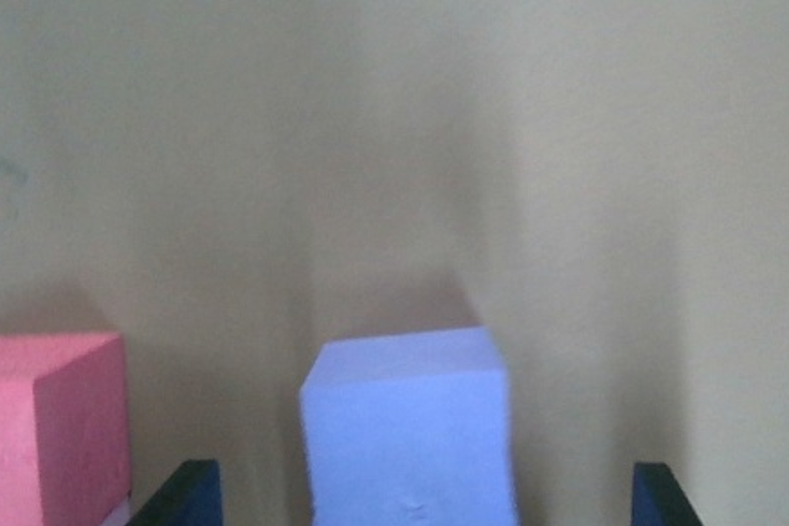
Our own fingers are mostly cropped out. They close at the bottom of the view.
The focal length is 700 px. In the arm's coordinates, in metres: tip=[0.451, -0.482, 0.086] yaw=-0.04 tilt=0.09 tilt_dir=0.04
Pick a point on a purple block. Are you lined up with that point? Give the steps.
Purple block: at (406, 411)
Spot straight below the gripper: (423, 446)
Gap right in the picture ≈ -0.004 m
Gap up in the picture ≈ 0.011 m
Picture right, in the arm's axes = (cos(yaw), sin(yaw)) = (cos(-0.04), sin(-0.04)) = (0.999, -0.040)
Picture up, in the arm's axes = (-sin(yaw), cos(yaw)) = (0.040, 0.999)
Move = gap right * picture right + gap up * picture up = -0.004 * (0.999, -0.040) + 0.011 * (0.040, 0.999) = (-0.004, 0.011) m
Target = tip + move = (0.451, -0.482) + (-0.004, 0.011) = (0.447, -0.471) m
Distance to move = sqrt((-0.004)^2 + 0.011^2) = 0.012 m
Lined up (within 0.02 m)? 0.012 < 0.02, so yes
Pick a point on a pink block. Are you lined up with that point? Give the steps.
Pink block: at (6, 424)
Spot straight below the gripper: (423, 446)
Gap right in the picture ≈ -0.117 m
Gap up in the picture ≈ 0.010 m
Picture right, in the arm's axes = (cos(yaw), sin(yaw)) = (cos(-0.04), sin(-0.04)) = (0.999, -0.040)
Picture up, in the arm's axes = (-sin(yaw), cos(yaw)) = (0.040, 0.999)
Move = gap right * picture right + gap up * picture up = -0.117 * (0.999, -0.040) + 0.010 * (0.040, 0.999) = (-0.116, 0.015) m
Target = tip + move = (0.451, -0.482) + (-0.116, 0.015) = (0.335, -0.467) m
Distance to move = sqrt((-0.116)^2 + 0.015^2) = 0.117 m
Lined up (within 0.02 m)? 0.117 >= 0.02, so no
